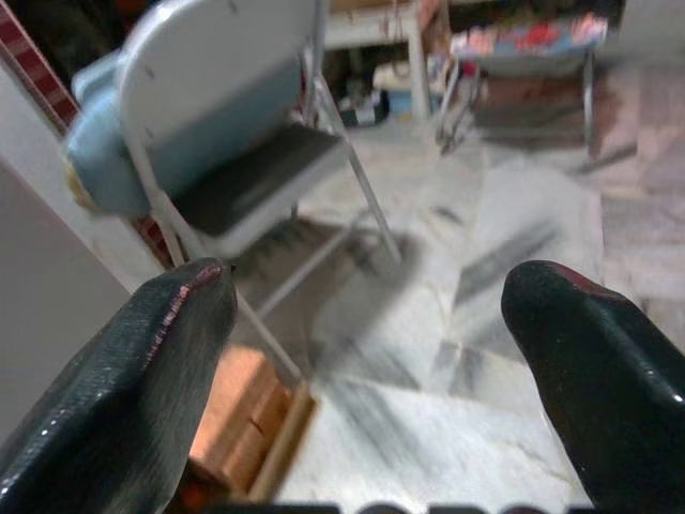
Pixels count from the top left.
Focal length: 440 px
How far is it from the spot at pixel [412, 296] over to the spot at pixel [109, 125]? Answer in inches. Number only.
27.7
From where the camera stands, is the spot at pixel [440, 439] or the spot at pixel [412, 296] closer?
spot at pixel [440, 439]
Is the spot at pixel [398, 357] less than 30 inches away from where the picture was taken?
No.
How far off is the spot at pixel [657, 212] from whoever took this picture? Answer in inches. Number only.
40.6
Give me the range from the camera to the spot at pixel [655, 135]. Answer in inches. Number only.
48.7
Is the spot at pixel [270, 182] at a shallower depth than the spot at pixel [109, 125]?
No.
